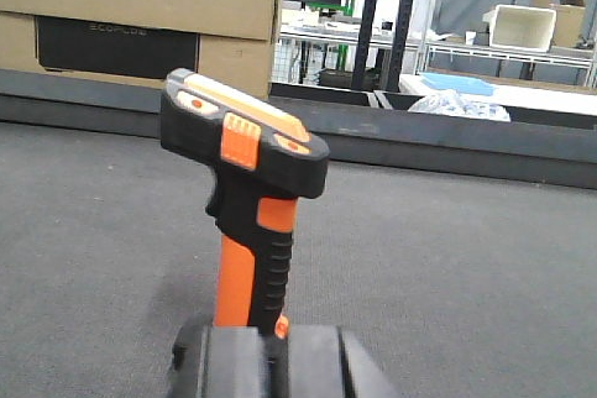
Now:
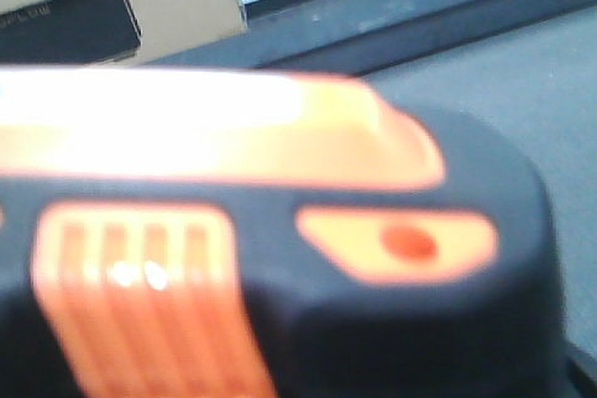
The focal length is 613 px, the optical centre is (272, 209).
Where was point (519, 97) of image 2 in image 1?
[412, 206]
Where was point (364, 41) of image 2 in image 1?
[339, 139]
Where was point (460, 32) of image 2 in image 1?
[401, 159]
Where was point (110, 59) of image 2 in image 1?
hidden
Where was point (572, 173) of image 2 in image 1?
[409, 244]
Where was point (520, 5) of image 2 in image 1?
[444, 158]
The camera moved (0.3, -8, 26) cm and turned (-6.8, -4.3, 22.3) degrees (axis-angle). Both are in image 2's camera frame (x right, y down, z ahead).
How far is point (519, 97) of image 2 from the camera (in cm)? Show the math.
In image 1: (412, 206)
Lens distortion: small
Without the rotation = (412, 206) rotated by (6.8, 4.3, -22.3) degrees = (436, 70)
Shift in x = 436 - 519 = -83 px
Pixels from centre = 436 - 272 = 164 px
Depth = (focal length × move right - pixels from centre × move ahead) / shift = (613 × 0.3 - 164 × 26) / (-83) = (183.9 - 4264) / (-83) = -4080.1 / (-83) = 49.2 cm
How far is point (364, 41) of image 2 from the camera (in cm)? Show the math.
In image 1: (339, 139)
Lens distortion: small
Without the rotation = (339, 139) rotated by (6.8, 4.3, -22.3) degrees = (340, 35)
Shift in x = 340 - 364 = -24 px
Pixels from centre = 340 - 272 = 68 px
Depth = (focal length × move right - pixels from centre × move ahead) / shift = (613 × 0.3 - 68 × 26) / (-24) = (183.9 - 1768) / (-24) = -1584.1 / (-24) = 66.0 cm
